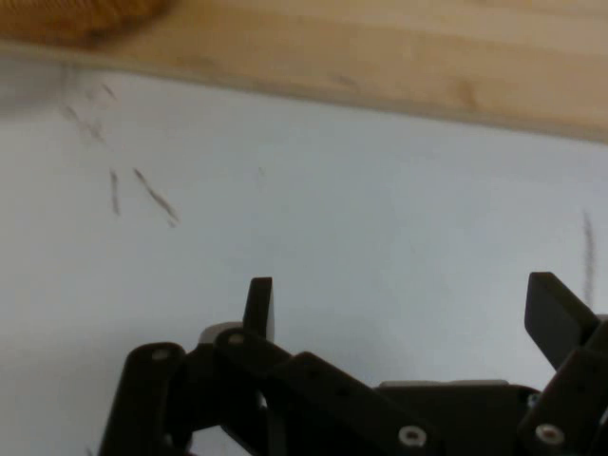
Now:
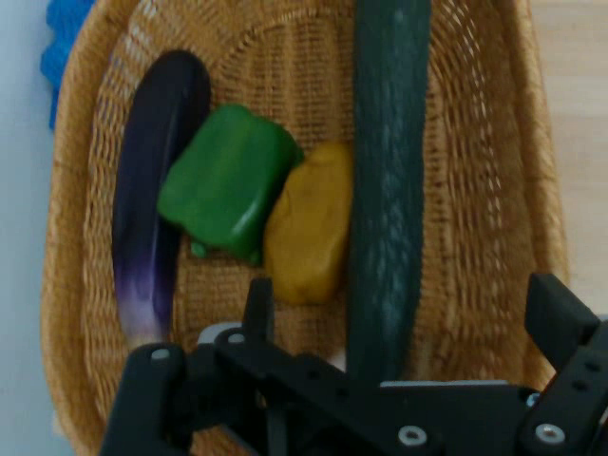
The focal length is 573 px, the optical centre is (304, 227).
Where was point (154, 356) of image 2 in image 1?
on the gripper
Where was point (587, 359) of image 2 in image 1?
on the gripper
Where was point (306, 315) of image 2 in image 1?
out of view
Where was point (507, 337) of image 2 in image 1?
out of view
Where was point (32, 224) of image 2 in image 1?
out of view
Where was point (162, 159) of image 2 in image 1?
out of view
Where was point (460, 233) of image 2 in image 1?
out of view
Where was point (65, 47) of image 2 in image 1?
out of view
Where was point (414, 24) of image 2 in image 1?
out of view
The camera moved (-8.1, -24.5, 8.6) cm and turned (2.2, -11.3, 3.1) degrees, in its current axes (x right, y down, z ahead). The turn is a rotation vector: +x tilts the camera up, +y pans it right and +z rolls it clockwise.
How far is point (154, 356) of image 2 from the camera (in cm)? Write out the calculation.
Same point in image 1: it moves with the camera, so can't triangulate
Depth by eye: about 12.8 cm
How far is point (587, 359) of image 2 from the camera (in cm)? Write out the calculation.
Same point in image 1: it moves with the camera, so can't triangulate
Depth by eye: about 11.6 cm
